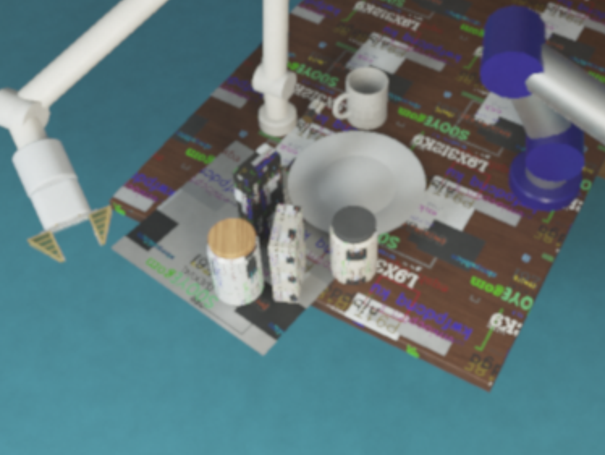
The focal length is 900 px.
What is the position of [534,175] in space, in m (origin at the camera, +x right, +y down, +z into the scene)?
(0.429, -0.095, 1.631)

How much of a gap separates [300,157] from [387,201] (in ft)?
0.649

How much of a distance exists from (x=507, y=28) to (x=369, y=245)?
43.1 centimetres

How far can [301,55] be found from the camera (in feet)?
6.476

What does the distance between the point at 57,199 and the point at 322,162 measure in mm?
563

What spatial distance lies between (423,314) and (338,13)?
0.818 meters

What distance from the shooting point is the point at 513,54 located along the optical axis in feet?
4.622

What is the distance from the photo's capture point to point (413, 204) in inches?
66.83

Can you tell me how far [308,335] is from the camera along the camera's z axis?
2.271 metres

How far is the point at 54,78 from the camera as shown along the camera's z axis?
1.423 metres

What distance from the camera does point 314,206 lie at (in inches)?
67.27

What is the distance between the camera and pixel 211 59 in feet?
9.459

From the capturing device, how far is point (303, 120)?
6.066ft

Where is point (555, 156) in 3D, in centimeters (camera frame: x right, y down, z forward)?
(45.5, -12.7, 157.8)
